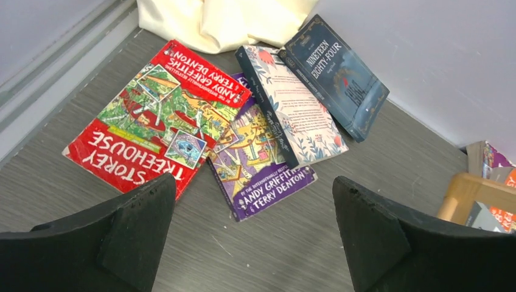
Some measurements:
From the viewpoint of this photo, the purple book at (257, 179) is 14 in away.
